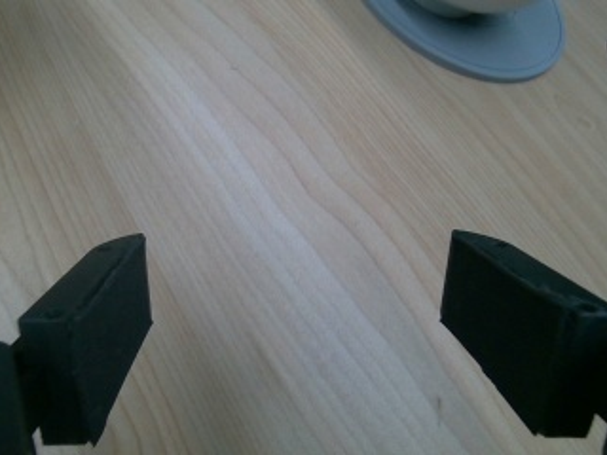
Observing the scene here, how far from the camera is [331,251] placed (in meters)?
0.169

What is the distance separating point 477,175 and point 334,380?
0.423 ft

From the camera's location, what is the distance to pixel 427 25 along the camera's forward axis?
0.245m

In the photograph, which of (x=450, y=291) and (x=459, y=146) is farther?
(x=459, y=146)

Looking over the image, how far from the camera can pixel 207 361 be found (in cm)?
13.6

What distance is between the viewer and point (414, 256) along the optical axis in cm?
18.2

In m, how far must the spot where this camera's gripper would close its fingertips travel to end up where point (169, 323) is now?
0.056

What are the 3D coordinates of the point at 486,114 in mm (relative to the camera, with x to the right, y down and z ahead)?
(100, -62, 238)

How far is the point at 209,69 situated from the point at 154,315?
11.4cm

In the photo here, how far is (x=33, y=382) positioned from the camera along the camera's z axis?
58 millimetres

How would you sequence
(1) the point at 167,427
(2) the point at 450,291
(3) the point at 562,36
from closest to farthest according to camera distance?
(2) the point at 450,291
(1) the point at 167,427
(3) the point at 562,36

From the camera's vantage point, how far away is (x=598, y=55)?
303 mm

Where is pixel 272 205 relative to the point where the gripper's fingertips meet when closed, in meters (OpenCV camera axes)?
(-0.011, -0.015, 0.055)

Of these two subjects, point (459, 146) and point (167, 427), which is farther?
point (459, 146)

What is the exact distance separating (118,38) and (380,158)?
0.130 m

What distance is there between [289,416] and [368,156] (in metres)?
0.118

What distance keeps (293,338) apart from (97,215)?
0.273 feet

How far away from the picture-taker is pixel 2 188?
5.27 inches

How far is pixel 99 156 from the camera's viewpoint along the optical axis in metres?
0.151

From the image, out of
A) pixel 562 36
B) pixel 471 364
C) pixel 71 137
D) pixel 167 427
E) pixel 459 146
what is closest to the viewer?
pixel 167 427

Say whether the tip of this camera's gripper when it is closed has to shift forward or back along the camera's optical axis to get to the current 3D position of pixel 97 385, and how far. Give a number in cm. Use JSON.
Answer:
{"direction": "back", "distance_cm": 4.6}

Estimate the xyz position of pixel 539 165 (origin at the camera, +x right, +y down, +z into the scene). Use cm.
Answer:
(12.6, -3.3, 23.5)

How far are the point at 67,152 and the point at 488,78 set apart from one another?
8.93 inches

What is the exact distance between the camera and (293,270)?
0.524ft

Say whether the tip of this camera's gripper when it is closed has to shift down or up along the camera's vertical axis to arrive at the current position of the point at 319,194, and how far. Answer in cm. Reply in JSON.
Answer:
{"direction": "up", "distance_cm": 2.1}

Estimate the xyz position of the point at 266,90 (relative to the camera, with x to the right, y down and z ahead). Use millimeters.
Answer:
(-18, -64, 191)

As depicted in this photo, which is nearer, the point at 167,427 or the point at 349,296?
the point at 167,427
